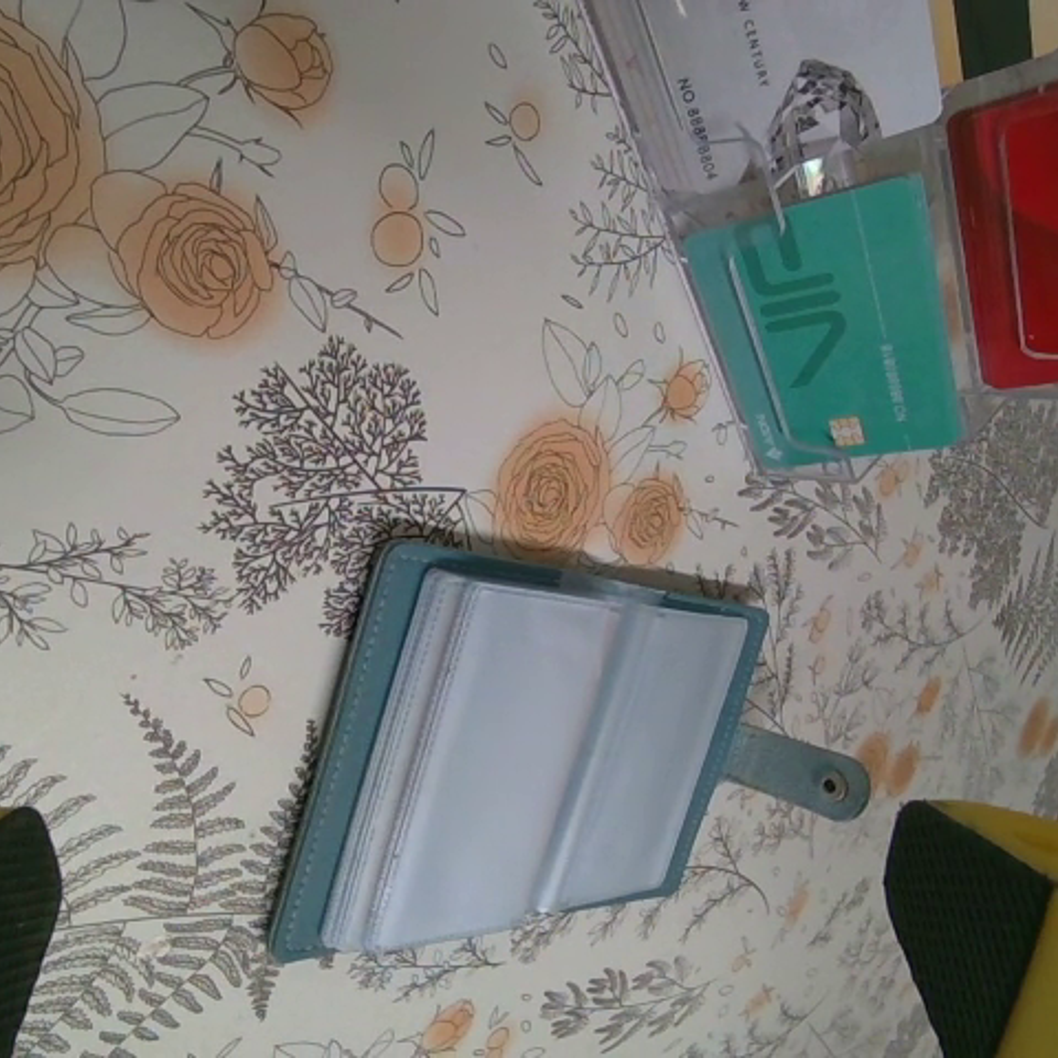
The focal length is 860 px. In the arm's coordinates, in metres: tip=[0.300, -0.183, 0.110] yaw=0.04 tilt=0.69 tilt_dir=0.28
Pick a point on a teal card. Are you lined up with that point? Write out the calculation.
Teal card: pixel (843, 320)
Where the gripper would land, going straight down: (156, 600)
Gap right in the image ≈ 0.173 m
Gap up in the image ≈ 0.044 m
Image right, in the arm's axes = (cos(yaw), sin(yaw)) = (cos(0.04), sin(0.04)) = (0.999, 0.040)
Image up, in the arm's axes = (-sin(yaw), cos(yaw)) = (-0.040, 0.999)
Move = gap right · image right + gap up · image up = 0.173 · (0.999, 0.040) + 0.044 · (-0.040, 0.999) = (0.171, 0.051) m
New position = tip + move = (0.300, -0.183) + (0.171, 0.051) = (0.471, -0.132) m
Distance to move = √(0.171² + 0.051²) = 0.178 m
Lined up (within 0.02 m)? 0.178 ≥ 0.02, so no
